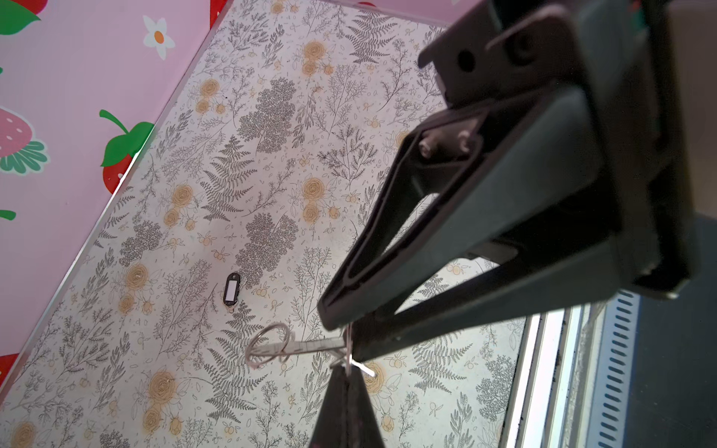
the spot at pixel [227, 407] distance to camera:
36.4 cm.
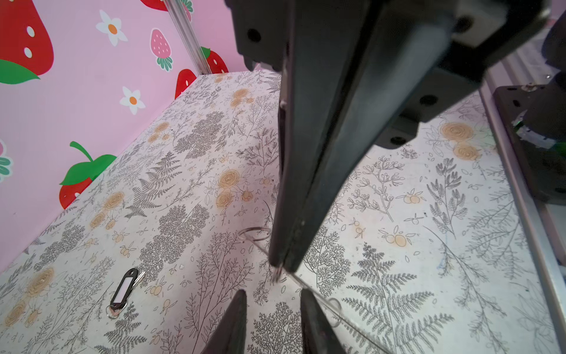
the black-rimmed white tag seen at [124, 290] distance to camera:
26.4 cm.
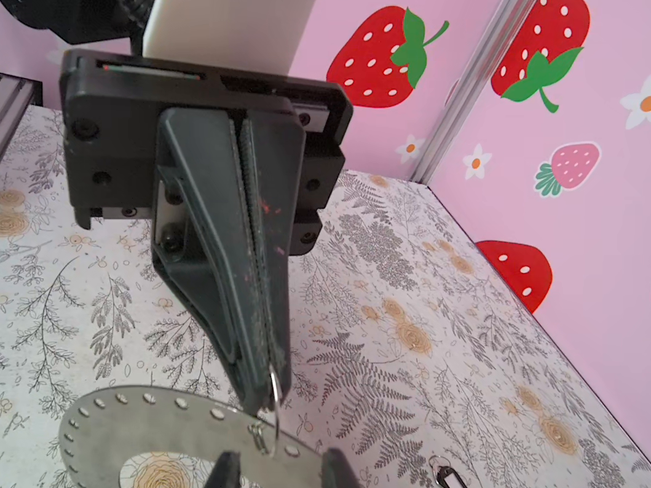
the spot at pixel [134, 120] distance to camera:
11.8 cm.
